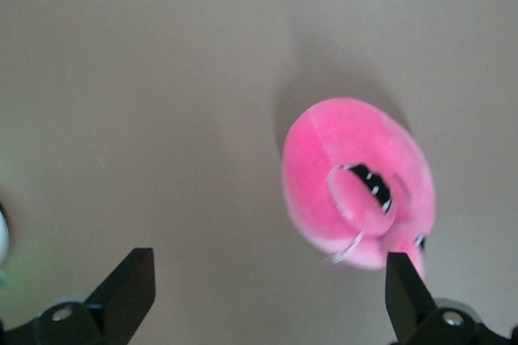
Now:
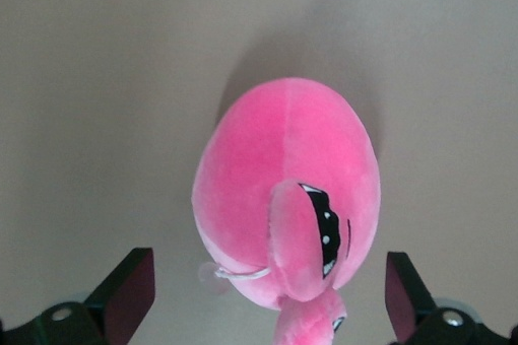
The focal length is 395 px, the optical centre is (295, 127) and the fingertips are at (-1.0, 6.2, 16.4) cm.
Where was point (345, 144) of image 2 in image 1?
[365, 127]
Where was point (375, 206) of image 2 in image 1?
[413, 155]
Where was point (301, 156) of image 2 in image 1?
[339, 151]
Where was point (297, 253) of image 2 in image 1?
[356, 204]
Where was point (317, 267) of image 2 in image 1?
[375, 208]
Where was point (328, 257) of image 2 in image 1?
[383, 199]
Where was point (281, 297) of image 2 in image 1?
[380, 247]
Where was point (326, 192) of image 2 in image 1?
[364, 162]
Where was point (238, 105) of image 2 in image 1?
[286, 145]
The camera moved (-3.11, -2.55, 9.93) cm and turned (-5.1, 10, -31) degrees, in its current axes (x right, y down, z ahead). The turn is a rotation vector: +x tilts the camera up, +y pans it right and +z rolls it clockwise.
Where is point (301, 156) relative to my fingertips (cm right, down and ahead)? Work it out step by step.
Same point in image 1: (339, 151)
Lens distortion: small
Without the rotation = (339, 151) rotated by (5.1, -10, 31) degrees = (264, 118)
Parallax in y = 118 − 156 = -38 px
Pixels from centre = 118 − 127 = -9 px
Depth = (focal length × move down − pixels from centre × move ahead) / parallax = (395 × (-2.55) − (-9) × 9.93) / (-38) = (-1007.25 − (-89.37)) / (-38) = -917.88 / (-38) = 24.2 cm
Right of the camera = (x − centre x) × depth / focal length = (301 − 295) × 24.2 / 395 = 0.4 cm
Down from the camera = (y − centre y) × depth / focal length = (156 − 127) × 24.2 / 395 = 1.8 cm
From the fingertips = (right, down, depth) − fingertips = (0.4, 1.8, 24.2) − (-1.0, 6.2, 16.4) = (1.4, -4.4, 7.8) cm
If I closed now, would that point be between the fingertips? no
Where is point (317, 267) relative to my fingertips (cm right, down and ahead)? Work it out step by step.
Same point in image 1: (375, 208)
Lens distortion: small
Without the rotation = (375, 208) rotated by (5.1, -10, 31) degrees = (265, 184)
Parallax in y = 184 − 267 = -83 px
Pixels from centre = 184 − 127 = 57 px
Depth = (focal length × move down − pixels from centre × move ahead) / parallax = (395 × (-2.55) − 57 × 9.93) / (-83) = (-1007.25 − 566.01) / (-83) = -1573.26 / (-83) = 19.0 cm
Right of the camera = (x − centre x) × depth / focal length = (317 − 295) × 19.0 / 395 = 1.1 cm
Down from the camera = (y − centre y) × depth / focal length = (267 − 127) × 19.0 / 395 = 6.7 cm
From the fingertips = (right, down, depth) − fingertips = (1.1, 6.7, 19.0) − (-1.0, 6.2, 16.4) = (2.1, 0.5, 2.6) cm
If I closed now, would that point be between the fingertips? no
